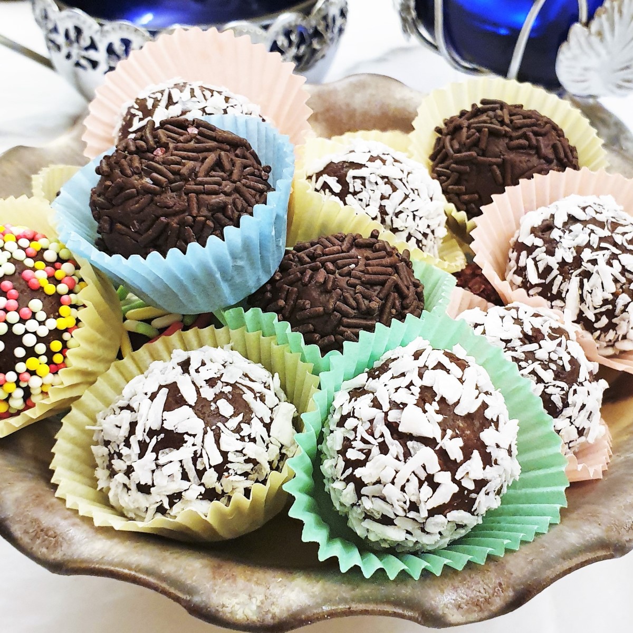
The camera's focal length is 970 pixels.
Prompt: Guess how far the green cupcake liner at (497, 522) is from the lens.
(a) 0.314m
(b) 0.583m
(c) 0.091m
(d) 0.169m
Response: (d) 0.169m

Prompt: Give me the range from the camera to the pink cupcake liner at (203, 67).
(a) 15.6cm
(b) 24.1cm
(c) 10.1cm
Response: (b) 24.1cm

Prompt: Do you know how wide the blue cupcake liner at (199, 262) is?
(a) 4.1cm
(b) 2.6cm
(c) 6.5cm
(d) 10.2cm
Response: (a) 4.1cm

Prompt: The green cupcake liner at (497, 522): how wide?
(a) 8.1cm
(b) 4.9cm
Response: (b) 4.9cm

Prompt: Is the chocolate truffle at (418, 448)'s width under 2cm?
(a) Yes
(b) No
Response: (b) No

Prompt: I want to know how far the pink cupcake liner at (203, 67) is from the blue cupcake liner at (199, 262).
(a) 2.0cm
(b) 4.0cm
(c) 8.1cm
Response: (c) 8.1cm

